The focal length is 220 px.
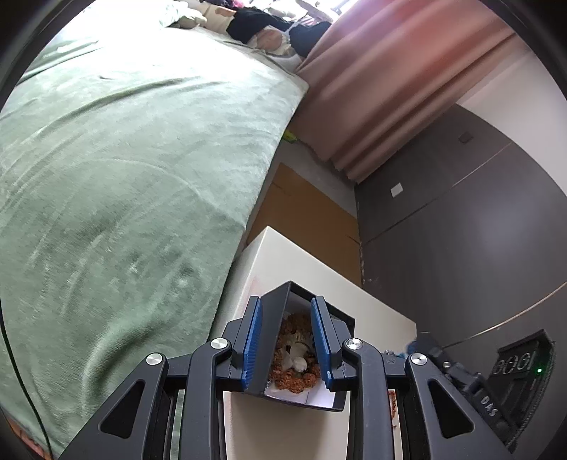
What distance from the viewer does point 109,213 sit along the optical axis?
0.174 m

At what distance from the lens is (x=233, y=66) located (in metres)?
0.591

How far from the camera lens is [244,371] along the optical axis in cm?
6.7

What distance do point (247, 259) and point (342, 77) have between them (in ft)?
4.508

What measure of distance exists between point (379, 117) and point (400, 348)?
1.381 metres

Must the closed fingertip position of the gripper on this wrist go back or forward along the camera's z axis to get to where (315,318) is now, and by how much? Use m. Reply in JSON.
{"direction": "back", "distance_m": 0.029}

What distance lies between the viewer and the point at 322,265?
1.109ft

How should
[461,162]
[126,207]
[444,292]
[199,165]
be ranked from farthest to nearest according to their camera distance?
1. [461,162]
2. [444,292]
3. [199,165]
4. [126,207]

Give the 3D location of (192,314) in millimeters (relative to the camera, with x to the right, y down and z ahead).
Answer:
(-89, 66, 192)

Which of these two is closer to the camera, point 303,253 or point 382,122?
point 303,253

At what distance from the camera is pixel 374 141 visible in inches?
50.82

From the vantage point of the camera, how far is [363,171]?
1.506 m

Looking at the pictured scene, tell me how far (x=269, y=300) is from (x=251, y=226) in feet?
2.272

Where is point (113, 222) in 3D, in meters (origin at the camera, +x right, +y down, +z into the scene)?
(-0.177, -0.024, 0.175)

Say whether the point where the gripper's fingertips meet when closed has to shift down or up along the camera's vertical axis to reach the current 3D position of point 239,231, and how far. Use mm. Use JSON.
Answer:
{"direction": "up", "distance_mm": 53}

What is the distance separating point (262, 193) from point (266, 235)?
29.73 inches

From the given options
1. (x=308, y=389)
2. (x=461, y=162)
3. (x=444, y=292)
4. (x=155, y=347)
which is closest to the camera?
(x=155, y=347)

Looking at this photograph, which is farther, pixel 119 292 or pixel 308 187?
pixel 308 187

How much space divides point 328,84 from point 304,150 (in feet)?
1.748

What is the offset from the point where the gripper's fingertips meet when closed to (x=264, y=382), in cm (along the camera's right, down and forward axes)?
(-1.6, 7.1, 1.4)

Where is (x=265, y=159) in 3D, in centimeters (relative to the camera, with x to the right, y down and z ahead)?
(-3.8, -16.8, 40.0)

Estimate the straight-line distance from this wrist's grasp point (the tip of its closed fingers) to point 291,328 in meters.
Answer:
0.103

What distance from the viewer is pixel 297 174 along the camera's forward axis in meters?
1.272

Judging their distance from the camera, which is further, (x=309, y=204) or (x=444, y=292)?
(x=309, y=204)

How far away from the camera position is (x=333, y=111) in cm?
121.0

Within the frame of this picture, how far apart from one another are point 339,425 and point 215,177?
0.388 m

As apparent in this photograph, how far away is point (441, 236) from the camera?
80.4 centimetres
